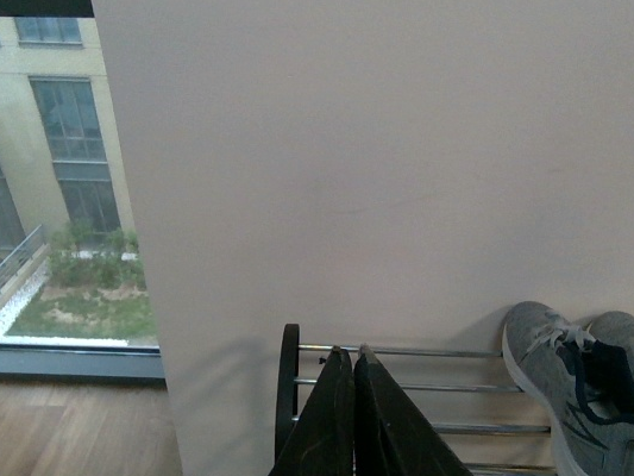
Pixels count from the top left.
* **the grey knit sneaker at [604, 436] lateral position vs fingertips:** right by 25 centimetres
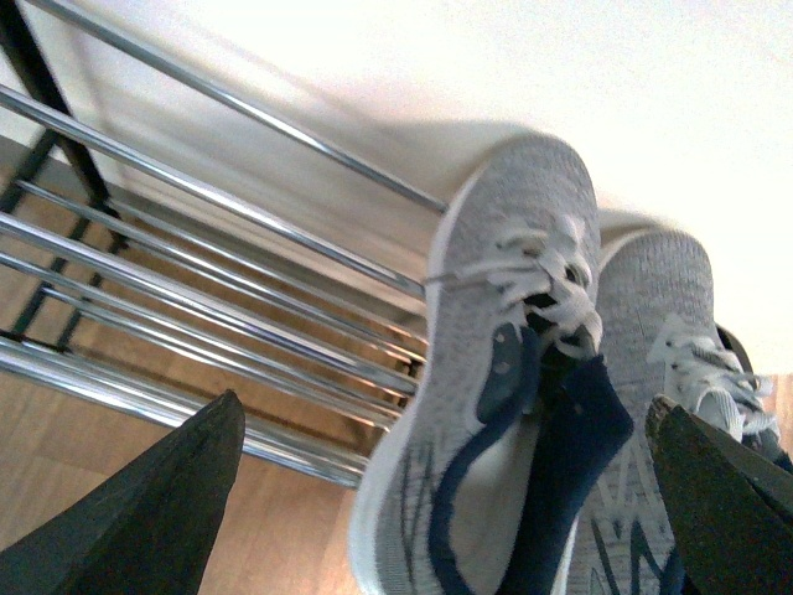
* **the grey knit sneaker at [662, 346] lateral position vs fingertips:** right by 14 centimetres
